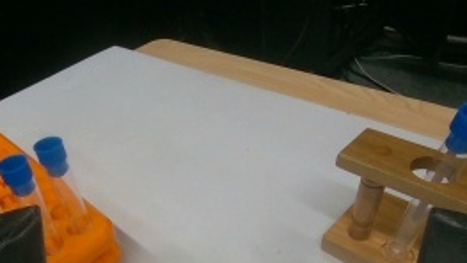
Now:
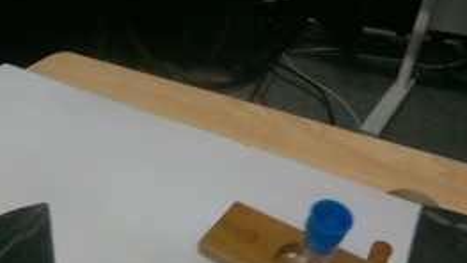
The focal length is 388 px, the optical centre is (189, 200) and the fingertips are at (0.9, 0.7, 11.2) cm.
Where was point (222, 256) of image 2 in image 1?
[361, 164]
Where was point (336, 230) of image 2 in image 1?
out of view
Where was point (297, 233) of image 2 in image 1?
[428, 149]
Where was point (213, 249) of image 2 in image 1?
[351, 159]
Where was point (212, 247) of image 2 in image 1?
[350, 157]
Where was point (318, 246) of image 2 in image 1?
[462, 142]
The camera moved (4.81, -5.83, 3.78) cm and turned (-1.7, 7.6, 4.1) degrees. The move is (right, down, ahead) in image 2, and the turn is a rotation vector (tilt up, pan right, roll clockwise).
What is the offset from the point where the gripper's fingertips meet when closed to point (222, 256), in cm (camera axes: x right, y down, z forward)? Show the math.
Same point in image 1: (361, 164)
Lens distortion: small
Without the rotation = (361, 164) rotated by (1.7, -7.6, -4.1) degrees = (300, 144)
Parallax in y = 144 - 256 = -112 px
Pixels from centre = 144 - 200 = -56 px
Depth = (focal length * move down - pixels from centre * move ahead) / parallax = (388 * (-5.83) - (-56) * 3.78) / (-112) = (-2262.04 - (-211.68)) / (-112) = -2050.36 / (-112) = 18.3 cm
Right of the camera = (x - centre x) * depth / focal length = (222 - 189) * 18.3 / 388 = 1.6 cm
Down from the camera = (y - centre y) * depth / focal length = (256 - 200) * 18.3 / 388 = 2.6 cm
From the fingertips = (right, down, depth) - fingertips = (1.6, 2.6, 18.3) - (0.9, 0.7, 11.2) = (0.7, 1.9, 7.1) cm
Is that point where the fingertips would close? no
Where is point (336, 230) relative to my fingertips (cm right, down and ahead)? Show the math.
Same point in image 1: out of view, so can't triangulate
Estimated depth: about 14.3 cm
Right of the camera = (x - centre x) * depth / focal length = (336 - 189) * 14.3 / 388 = 5.4 cm
Down from the camera = (y - centre y) * depth / focal length = (230 - 200) * 14.3 / 388 = 1.1 cm
From the fingertips = (right, down, depth) - fingertips = (5.4, 1.1, 14.3) - (0.9, 0.7, 11.2) = (4.5, 0.4, 3.1) cm
Is that point where the fingertips would close? no
